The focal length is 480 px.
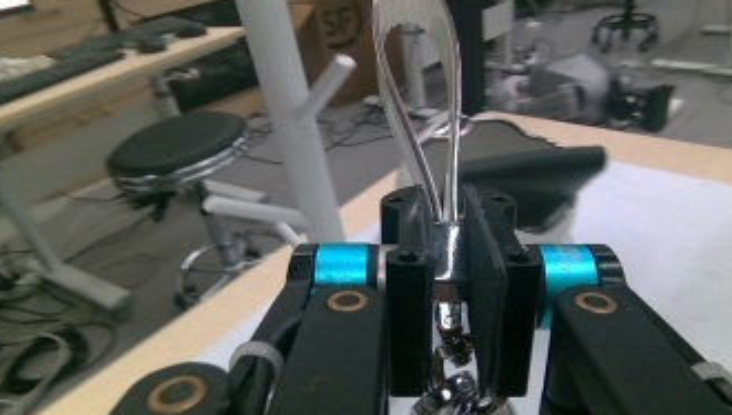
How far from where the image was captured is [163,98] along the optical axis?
177.8cm

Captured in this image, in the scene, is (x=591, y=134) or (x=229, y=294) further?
(x=591, y=134)

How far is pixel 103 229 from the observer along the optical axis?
76.44 inches

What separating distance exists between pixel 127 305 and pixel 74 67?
2.215 feet

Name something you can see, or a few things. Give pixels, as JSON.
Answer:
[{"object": "key ring", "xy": [442, 249]}]

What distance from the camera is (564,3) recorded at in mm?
3683

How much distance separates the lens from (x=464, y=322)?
0.094m

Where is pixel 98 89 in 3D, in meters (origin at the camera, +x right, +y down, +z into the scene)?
(-0.665, -0.293, 1.261)

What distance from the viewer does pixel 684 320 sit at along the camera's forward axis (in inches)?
12.24

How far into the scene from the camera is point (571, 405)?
0.071m

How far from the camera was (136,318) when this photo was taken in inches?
57.25

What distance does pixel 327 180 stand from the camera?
24.3 cm

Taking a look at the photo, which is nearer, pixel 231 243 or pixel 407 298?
pixel 407 298

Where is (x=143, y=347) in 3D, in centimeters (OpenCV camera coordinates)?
(-17.6, 11.1, 39.1)

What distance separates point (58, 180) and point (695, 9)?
378.9cm

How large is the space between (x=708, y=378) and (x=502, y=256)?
0.033m

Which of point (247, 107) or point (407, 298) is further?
point (247, 107)

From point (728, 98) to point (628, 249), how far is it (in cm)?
227.6
